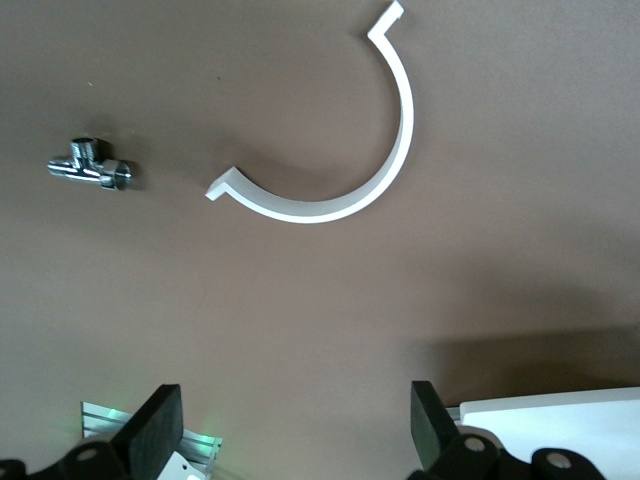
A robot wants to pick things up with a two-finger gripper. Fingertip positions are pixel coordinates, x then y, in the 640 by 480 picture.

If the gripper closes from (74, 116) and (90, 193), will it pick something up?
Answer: Yes

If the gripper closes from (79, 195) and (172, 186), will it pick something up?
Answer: No

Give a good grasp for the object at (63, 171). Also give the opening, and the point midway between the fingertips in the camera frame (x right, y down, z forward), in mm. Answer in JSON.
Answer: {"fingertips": [[88, 124], [94, 190]], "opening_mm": 59, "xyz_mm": [-193, -71, 321]}

